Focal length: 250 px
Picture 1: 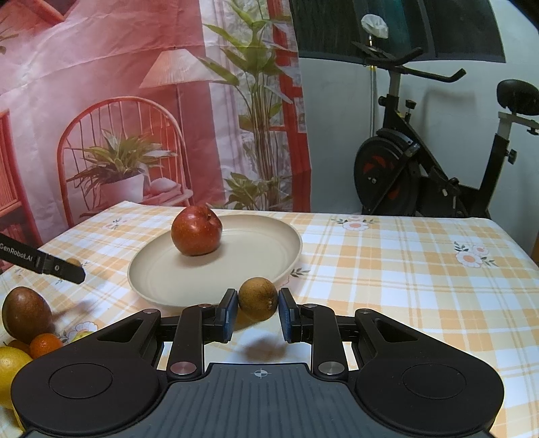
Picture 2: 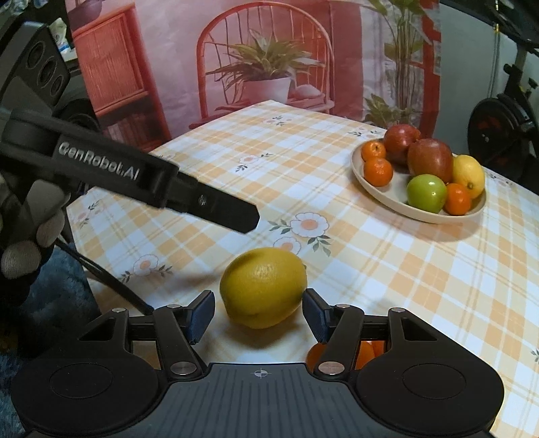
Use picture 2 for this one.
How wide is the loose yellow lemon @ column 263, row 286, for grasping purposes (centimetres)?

5 cm

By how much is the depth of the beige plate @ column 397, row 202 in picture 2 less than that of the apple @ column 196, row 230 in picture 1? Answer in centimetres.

5 cm

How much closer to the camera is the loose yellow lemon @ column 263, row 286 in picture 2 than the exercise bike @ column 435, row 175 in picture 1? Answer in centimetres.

57 cm

